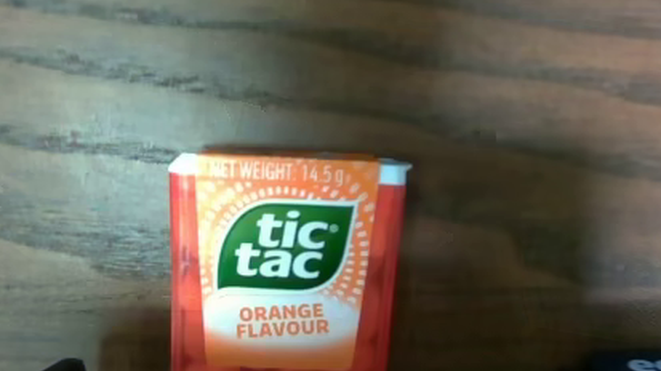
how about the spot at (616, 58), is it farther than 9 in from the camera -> no
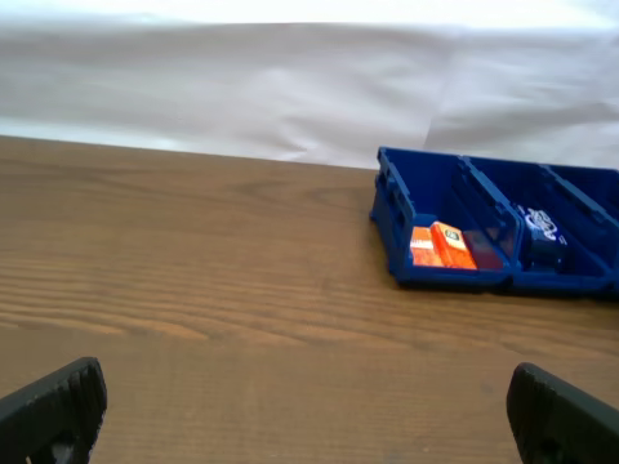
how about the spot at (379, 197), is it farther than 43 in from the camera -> no
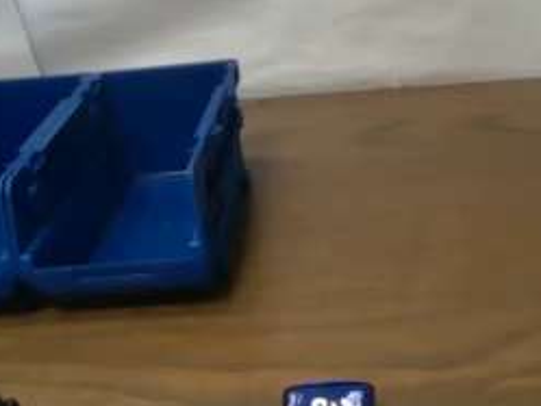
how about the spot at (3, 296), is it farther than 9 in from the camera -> yes
